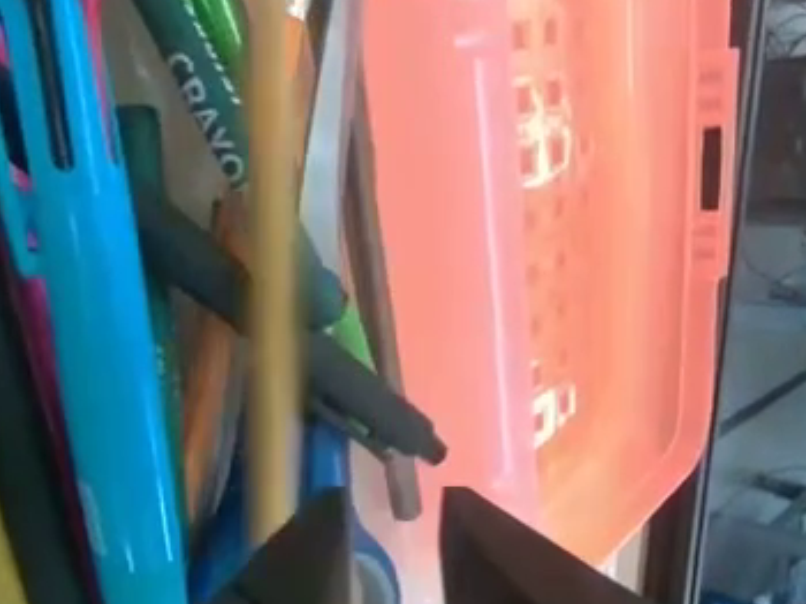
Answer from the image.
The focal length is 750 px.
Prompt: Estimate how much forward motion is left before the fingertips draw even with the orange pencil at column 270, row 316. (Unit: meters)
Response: Around 0.031 meters.

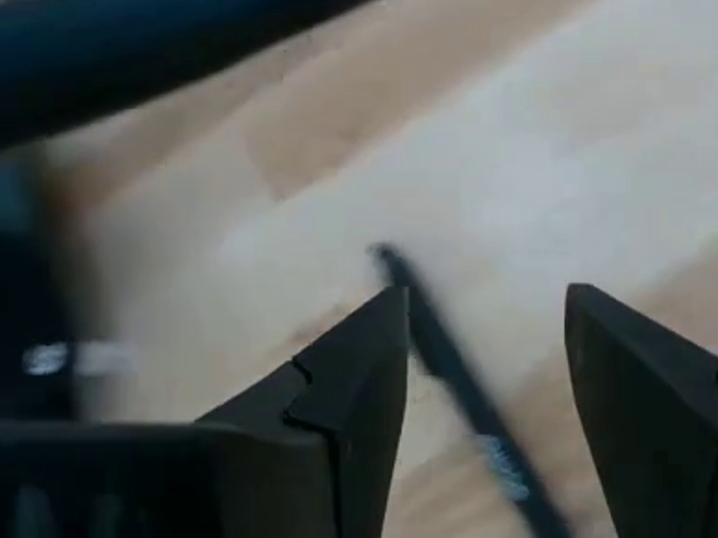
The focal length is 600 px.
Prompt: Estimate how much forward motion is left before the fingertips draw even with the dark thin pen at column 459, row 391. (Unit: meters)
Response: Around 0.054 meters.

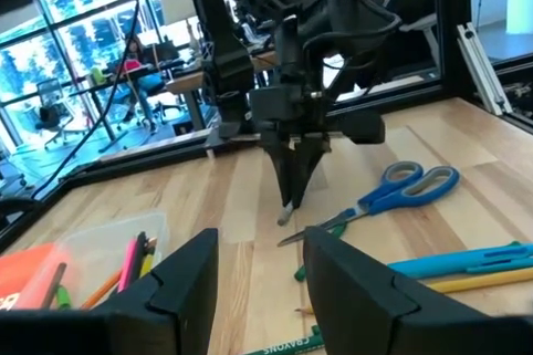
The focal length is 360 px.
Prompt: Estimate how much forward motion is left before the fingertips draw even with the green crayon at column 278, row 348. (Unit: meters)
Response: Around 0.094 meters.

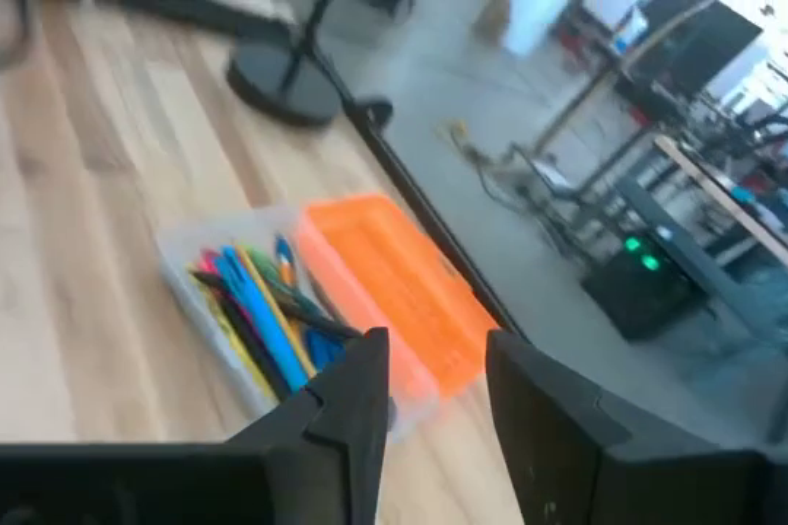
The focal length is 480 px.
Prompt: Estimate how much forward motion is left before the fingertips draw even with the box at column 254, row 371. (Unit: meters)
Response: Around 0.178 meters.

